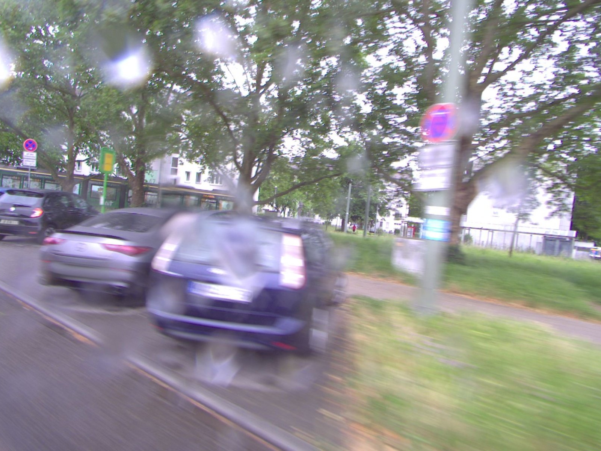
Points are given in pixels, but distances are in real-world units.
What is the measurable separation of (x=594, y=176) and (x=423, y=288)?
1142 centimetres

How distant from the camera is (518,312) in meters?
7.37

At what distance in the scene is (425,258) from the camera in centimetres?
968

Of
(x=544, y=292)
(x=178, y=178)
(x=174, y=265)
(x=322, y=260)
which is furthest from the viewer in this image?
(x=178, y=178)

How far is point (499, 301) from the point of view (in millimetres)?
8125

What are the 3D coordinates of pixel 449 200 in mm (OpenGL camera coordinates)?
(2262, 369, -5535)

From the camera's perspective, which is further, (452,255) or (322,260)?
(452,255)

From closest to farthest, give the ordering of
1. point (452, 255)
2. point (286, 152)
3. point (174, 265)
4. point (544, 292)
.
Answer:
point (174, 265)
point (544, 292)
point (452, 255)
point (286, 152)

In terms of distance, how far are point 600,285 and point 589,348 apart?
9.18 metres

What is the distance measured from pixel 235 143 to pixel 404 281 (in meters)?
10.5

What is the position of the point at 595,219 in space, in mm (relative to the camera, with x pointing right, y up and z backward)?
(11894, 245, -14398)

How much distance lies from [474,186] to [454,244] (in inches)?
76.9

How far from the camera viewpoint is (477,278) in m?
9.48

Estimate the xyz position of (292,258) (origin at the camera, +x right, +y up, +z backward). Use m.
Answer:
(-0.07, -0.31, -3.64)

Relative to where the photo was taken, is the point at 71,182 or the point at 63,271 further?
the point at 71,182

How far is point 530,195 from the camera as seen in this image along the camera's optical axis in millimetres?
19375

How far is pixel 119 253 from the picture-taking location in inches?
208

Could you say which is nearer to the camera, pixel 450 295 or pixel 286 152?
pixel 450 295

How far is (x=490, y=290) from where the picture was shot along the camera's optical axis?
8534mm

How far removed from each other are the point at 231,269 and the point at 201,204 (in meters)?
35.5

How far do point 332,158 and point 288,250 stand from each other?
16.9 m

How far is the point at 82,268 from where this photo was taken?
17.2 feet

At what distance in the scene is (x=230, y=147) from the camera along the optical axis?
1670 centimetres
